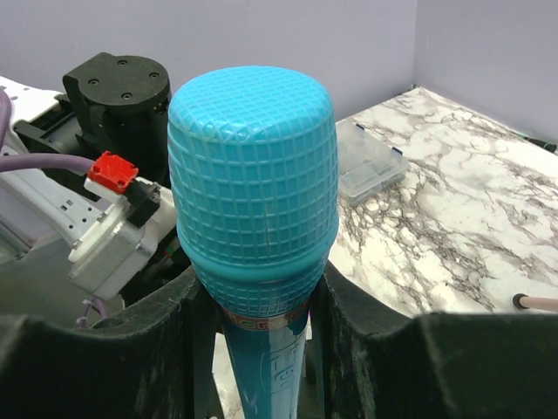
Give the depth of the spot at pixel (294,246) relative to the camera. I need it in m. Approximately 0.082 m.
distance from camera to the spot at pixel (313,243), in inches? Approximately 3.4 in.
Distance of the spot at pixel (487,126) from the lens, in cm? Approximately 72.1 cm.
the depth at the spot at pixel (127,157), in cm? Approximately 23.7 cm.
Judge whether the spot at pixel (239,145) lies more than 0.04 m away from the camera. Yes.
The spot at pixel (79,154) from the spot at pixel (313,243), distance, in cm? Approximately 25.4 cm.
